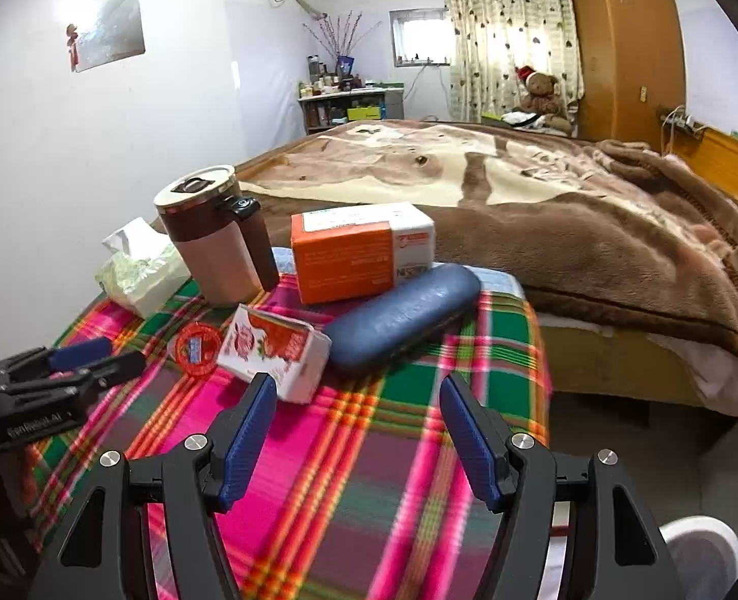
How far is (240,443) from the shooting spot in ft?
0.253

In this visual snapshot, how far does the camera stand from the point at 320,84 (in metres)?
2.007

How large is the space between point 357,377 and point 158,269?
26.9 cm

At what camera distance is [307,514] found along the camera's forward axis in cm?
15.0

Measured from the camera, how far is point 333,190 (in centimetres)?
72.4

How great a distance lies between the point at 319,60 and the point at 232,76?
3.329ft

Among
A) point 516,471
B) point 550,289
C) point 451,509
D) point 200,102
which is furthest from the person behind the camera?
point 200,102

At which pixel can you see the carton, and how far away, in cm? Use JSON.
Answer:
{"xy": [276, 351], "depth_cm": 20.2}

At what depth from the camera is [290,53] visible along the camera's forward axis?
176.1 cm

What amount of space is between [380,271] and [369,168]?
2.158 feet

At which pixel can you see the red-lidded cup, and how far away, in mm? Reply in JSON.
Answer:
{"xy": [198, 347], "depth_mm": 230}

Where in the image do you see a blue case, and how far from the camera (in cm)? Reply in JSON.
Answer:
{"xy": [403, 315], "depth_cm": 24.4}

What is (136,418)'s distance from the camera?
0.200 metres

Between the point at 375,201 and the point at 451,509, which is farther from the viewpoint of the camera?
the point at 375,201

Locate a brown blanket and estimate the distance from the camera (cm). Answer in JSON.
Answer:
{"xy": [541, 208], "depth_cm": 49.0}

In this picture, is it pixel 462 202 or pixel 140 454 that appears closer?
pixel 140 454

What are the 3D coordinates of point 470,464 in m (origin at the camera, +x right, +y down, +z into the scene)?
(0.031, 0.049, 0.081)

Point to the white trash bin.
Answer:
[699,555]

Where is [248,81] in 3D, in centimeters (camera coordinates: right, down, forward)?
(-73.6, -137.7, 151.2)

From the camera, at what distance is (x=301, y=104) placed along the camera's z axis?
6.731 ft

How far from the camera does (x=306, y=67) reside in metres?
1.970

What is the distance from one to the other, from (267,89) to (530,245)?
2050mm
